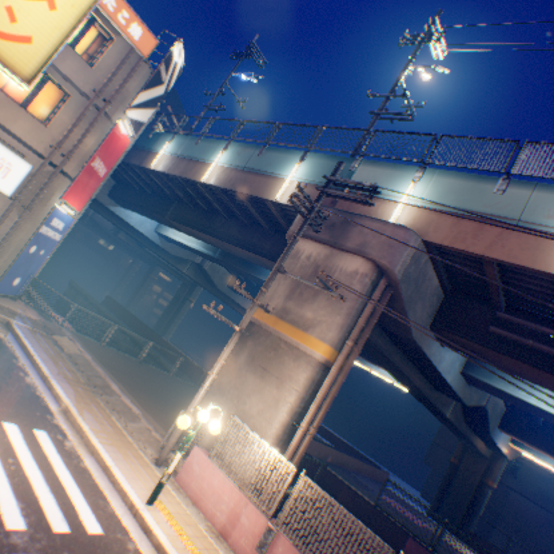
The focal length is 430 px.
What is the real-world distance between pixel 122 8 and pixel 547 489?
50.7 metres

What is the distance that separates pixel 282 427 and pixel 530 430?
21.6 metres

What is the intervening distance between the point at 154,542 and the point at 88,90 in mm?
15579

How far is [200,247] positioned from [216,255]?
2047 mm

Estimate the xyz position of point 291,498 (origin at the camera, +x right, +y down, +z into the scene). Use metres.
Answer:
(0.25, 4.62, 9.47)

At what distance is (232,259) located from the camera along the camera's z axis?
29.8 m

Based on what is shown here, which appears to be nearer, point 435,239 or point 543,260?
point 543,260

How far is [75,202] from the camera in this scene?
18344 mm

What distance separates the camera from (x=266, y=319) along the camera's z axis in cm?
1390

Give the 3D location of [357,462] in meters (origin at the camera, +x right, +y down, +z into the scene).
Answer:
(5.86, 13.92, 34.44)

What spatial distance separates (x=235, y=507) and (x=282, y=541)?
4.35 ft

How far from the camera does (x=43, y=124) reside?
15.2 meters

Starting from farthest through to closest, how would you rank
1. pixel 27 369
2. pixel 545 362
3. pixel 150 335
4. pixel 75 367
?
pixel 150 335, pixel 75 367, pixel 545 362, pixel 27 369

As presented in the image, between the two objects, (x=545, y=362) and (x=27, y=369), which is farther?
(x=545, y=362)

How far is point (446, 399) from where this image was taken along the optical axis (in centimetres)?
2464

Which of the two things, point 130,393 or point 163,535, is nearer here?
point 163,535

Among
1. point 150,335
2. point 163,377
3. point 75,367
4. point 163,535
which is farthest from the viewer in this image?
point 150,335

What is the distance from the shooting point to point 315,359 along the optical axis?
12.6 meters

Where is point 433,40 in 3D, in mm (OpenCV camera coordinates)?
(6387, -9805, 17610)

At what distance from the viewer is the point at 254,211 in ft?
65.2

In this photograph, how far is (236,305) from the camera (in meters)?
48.9

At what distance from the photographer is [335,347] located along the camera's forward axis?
498 inches

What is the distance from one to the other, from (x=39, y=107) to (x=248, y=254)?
11.7 m
